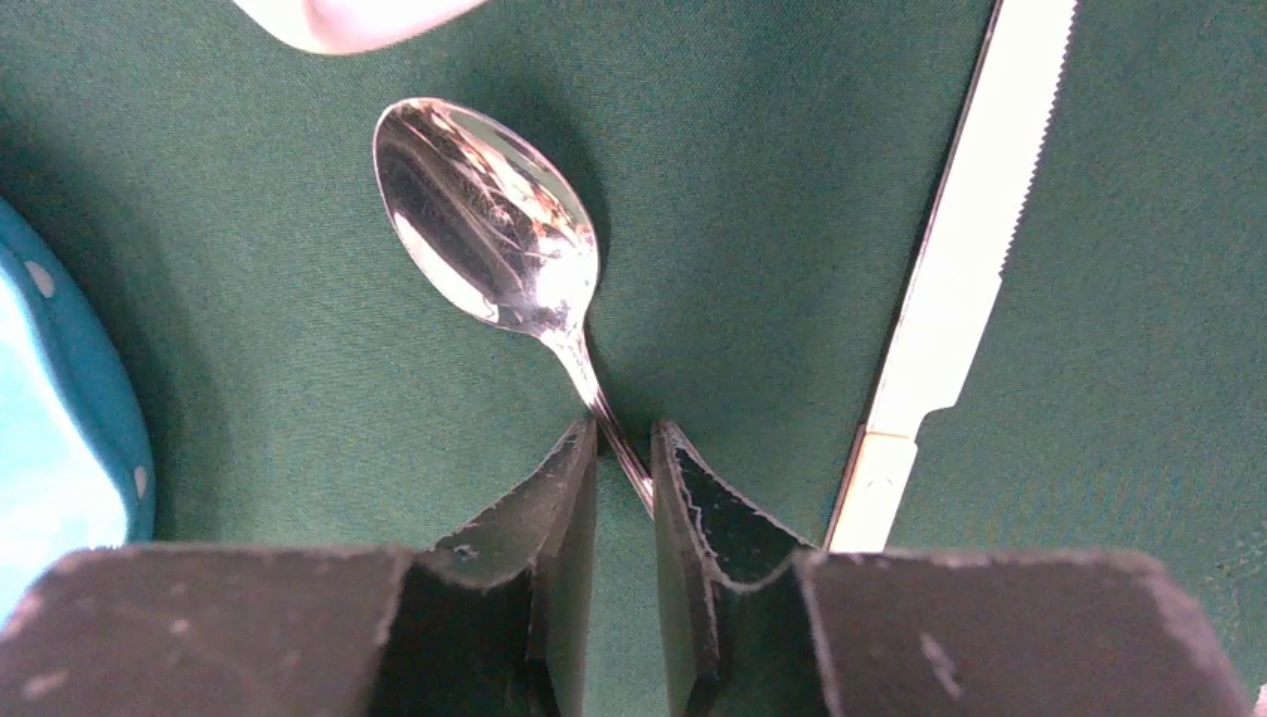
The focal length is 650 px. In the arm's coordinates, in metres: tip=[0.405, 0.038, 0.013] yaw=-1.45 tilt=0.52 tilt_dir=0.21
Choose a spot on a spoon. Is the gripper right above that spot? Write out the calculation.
Spoon: pixel (486, 212)
Spot straight below the gripper: (623, 432)
Error right in the picture ~ -0.025 m
Error up in the picture ~ 0.051 m
Picture right, in the arm's axes = (cos(yaw), sin(yaw)) = (cos(-1.45), sin(-1.45)) = (0.121, -0.993)
Picture up, in the arm's axes = (-sin(yaw), cos(yaw)) = (0.993, 0.121)
Move = error right * picture right + error up * picture up = -0.025 * (0.121, -0.993) + 0.051 * (0.993, 0.121) = (0.048, 0.031) m
Goal = tip + move = (0.405, 0.038) + (0.048, 0.031) = (0.453, 0.069) m
Distance to move = sqrt(0.048**2 + 0.031**2) = 0.057 m
Lined up (within 0.02 m)? 0.057 >= 0.02, so no
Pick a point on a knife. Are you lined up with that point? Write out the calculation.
Knife: pixel (974, 217)
Spot straight below the gripper: (623, 432)
Error right in the picture ~ 0.070 m
Error up in the picture ~ 0.050 m
Picture right, in the arm's axes = (cos(yaw), sin(yaw)) = (cos(-1.45), sin(-1.45)) = (0.121, -0.993)
Picture up, in the arm's axes = (-sin(yaw), cos(yaw)) = (0.993, 0.121)
Move = error right * picture right + error up * picture up = 0.070 * (0.121, -0.993) + 0.050 * (0.993, 0.121) = (0.058, -0.063) m
Goal = tip + move = (0.405, 0.038) + (0.058, -0.063) = (0.463, -0.025) m
Distance to move = sqrt(0.058**2 + (-0.063)**2) = 0.086 m
Lined up (within 0.02 m)? 0.086 >= 0.02, so no
